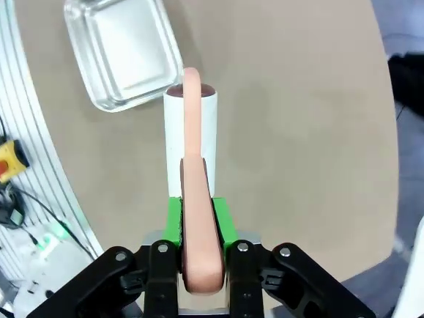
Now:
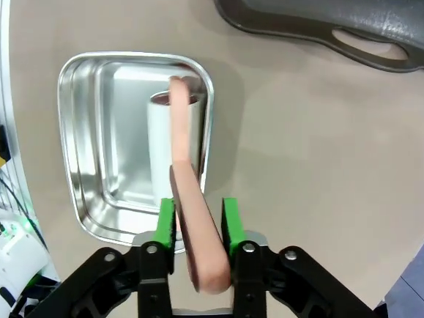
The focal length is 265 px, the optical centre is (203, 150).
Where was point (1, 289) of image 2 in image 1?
[47, 291]
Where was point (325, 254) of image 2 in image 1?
[299, 84]
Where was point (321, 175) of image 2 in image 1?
[251, 19]
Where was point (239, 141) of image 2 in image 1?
[186, 17]
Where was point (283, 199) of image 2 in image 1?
[236, 45]
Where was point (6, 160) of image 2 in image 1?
[26, 166]
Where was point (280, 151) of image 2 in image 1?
[214, 13]
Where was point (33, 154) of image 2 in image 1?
[51, 102]
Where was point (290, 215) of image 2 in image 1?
[248, 56]
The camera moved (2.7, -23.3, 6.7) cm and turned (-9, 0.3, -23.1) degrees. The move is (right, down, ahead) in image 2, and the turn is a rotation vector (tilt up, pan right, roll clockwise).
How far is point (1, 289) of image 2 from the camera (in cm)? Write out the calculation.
Match in image 1: (47, 291)
Lens distortion: too large to triangulate
Depth by eye ≈ 40.3 cm
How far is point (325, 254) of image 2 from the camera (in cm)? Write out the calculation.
Match in image 1: (299, 84)
Lens distortion: too large to triangulate
Depth by eye ≈ 30.8 cm
